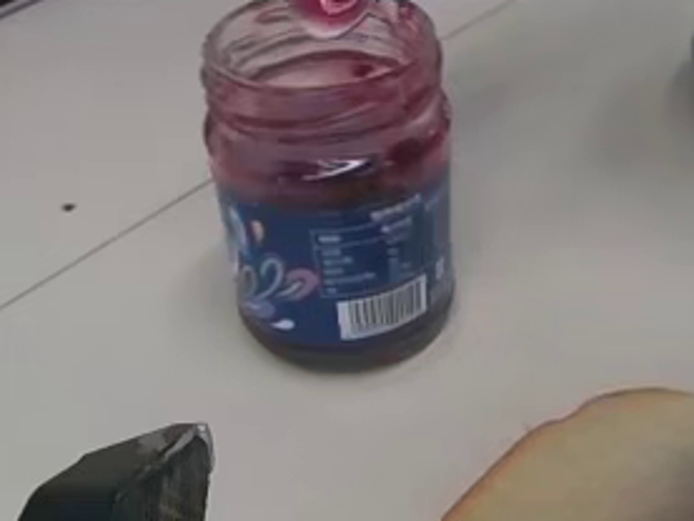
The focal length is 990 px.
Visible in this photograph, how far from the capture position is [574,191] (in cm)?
30.3

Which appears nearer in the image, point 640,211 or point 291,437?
point 291,437

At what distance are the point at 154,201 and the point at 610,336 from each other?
0.484 feet

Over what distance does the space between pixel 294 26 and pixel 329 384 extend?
0.085 m

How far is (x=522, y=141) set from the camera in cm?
32.8

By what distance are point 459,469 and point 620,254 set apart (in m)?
0.090

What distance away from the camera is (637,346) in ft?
0.817

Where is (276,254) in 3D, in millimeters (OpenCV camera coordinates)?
(-15, -1, 227)

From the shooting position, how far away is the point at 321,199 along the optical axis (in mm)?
215

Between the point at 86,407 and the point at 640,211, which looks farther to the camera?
the point at 640,211

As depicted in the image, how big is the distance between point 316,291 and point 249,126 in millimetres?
42

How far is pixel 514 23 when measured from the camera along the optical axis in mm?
391

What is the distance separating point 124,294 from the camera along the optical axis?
11.12 inches

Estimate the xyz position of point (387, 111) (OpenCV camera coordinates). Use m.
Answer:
(0.009, -0.030, 0.208)

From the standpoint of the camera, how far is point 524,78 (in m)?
0.358

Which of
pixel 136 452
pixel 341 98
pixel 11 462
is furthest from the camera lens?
pixel 11 462

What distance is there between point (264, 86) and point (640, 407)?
0.348ft

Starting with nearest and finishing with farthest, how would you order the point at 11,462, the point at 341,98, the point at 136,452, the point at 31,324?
the point at 136,452 < the point at 341,98 < the point at 11,462 < the point at 31,324

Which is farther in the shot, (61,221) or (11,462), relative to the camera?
(61,221)

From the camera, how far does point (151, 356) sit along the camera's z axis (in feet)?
0.859

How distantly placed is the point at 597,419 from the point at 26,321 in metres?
0.157

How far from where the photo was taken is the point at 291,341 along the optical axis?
24.4cm

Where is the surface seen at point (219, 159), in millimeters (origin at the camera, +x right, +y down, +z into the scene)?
(-27, -22, 222)
